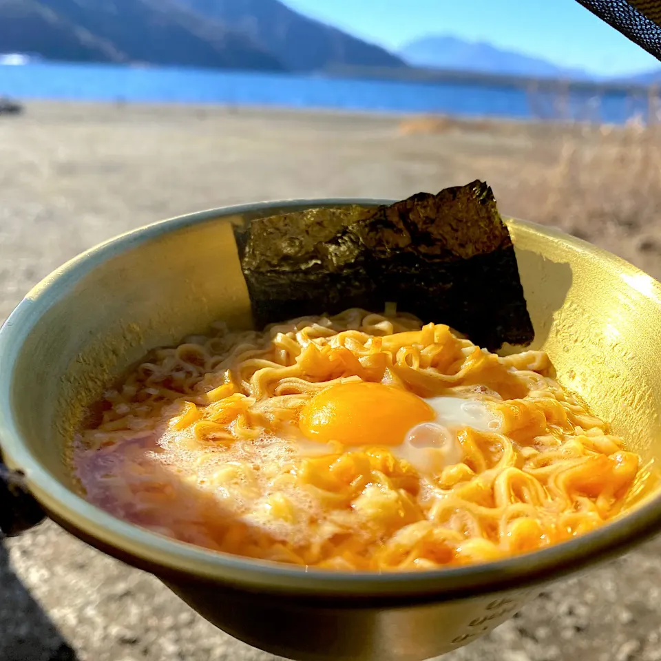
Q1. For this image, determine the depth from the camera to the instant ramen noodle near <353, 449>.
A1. 25.7 cm

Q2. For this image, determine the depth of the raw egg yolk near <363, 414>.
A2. 26.2 cm

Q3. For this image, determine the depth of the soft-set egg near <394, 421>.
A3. 26.3 cm

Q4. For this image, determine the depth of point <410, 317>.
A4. 31.2 cm

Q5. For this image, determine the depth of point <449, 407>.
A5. 27.7 cm

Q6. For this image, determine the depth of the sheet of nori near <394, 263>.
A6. 30.4 cm

